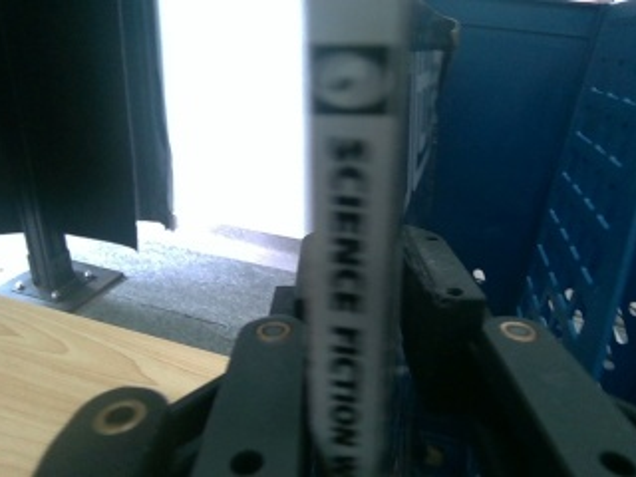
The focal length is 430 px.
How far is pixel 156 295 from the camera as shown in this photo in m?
1.47

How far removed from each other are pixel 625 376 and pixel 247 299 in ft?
4.35

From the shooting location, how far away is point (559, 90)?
0.637 ft

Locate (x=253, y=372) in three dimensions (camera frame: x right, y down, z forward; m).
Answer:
(-0.009, 0.019, 0.062)

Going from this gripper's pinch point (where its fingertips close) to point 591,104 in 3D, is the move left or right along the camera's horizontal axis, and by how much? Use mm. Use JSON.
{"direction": "right", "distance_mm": 100}

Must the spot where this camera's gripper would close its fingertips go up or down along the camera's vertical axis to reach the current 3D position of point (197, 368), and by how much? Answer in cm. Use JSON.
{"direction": "down", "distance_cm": 9.7}

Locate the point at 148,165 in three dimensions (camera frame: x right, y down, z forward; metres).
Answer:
(-0.665, -0.285, 1.716)

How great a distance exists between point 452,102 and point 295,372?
0.607ft

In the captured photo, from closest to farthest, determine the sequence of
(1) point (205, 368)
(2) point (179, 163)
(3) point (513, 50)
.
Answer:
(3) point (513, 50), (1) point (205, 368), (2) point (179, 163)

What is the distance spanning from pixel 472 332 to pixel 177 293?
4.964 ft

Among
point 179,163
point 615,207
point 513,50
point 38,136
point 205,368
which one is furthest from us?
point 179,163

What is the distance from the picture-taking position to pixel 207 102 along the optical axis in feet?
5.44

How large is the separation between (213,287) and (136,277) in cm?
27.9

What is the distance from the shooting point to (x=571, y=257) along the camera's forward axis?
16.1 cm

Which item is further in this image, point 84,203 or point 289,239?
point 289,239

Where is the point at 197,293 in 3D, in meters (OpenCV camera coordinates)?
(-0.411, 0.188, 1.499)

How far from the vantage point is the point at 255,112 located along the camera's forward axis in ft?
5.35

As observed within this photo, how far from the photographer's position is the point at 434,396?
7.6 cm

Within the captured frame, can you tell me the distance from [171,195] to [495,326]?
1894 millimetres

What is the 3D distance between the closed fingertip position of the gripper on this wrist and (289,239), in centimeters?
172.8

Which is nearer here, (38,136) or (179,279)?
(38,136)

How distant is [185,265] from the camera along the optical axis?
1655 millimetres

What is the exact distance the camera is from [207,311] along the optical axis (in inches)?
55.57

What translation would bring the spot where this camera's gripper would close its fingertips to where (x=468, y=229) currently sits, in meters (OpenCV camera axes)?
(0.069, -0.011, 0.120)

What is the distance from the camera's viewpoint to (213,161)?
175.6 cm

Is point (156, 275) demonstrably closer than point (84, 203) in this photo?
No

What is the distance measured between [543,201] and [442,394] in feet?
0.56
